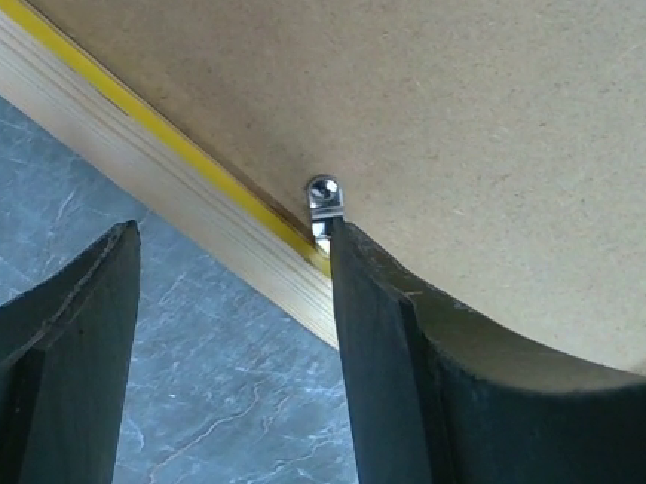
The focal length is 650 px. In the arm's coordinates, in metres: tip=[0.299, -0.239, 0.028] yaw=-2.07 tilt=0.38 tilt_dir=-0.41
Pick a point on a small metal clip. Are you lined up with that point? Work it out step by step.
Small metal clip: pixel (323, 187)
Where the gripper would land: (237, 208)
Error right in the image: about 0.021 m
Error up in the image: about 0.003 m
Image right, in the arm's axes = (cos(yaw), sin(yaw)) = (cos(-2.07), sin(-2.07)) = (-0.479, -0.878)
Image up, in the arm's axes = (-sin(yaw), cos(yaw)) = (0.878, -0.479)
Move = error right * image right + error up * image up = 0.021 * (-0.479, -0.878) + 0.003 * (0.878, -0.479) = (-0.007, -0.020) m
New position = tip + move = (0.299, -0.239) + (-0.007, -0.020) = (0.292, -0.259) m
Distance to move = sqrt((-0.007)^2 + (-0.020)^2) = 0.021 m
Lined up (within 0.02 m)? 0.021 >= 0.02, so no
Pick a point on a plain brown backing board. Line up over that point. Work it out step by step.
Plain brown backing board: pixel (498, 6)
Where the gripper would land: (237, 208)
Error right in the image: about 0.056 m
Error up in the image: about 0.050 m
Image right, in the arm's axes = (cos(yaw), sin(yaw)) = (cos(-2.07), sin(-2.07)) = (-0.479, -0.878)
Image up, in the arm's axes = (-sin(yaw), cos(yaw)) = (0.878, -0.479)
Move = error right * image right + error up * image up = 0.056 * (-0.479, -0.878) + 0.050 * (0.878, -0.479) = (0.017, -0.073) m
New position = tip + move = (0.299, -0.239) + (0.017, -0.073) = (0.316, -0.312) m
Distance to move = sqrt(0.017^2 + (-0.073)^2) = 0.075 m
Lined up to begin with (within 0.02 m)? 0.075 >= 0.02, so no
